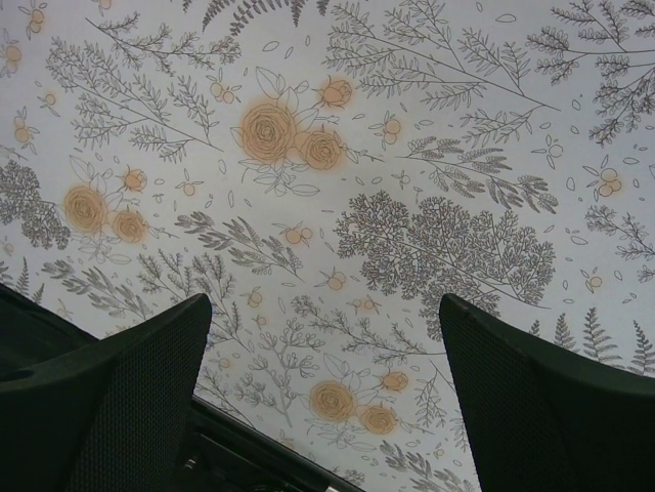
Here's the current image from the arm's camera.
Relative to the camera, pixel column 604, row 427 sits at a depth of six centimetres.
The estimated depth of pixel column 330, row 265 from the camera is thirty-one centimetres.
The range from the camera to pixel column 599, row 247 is twenty-seven centimetres.
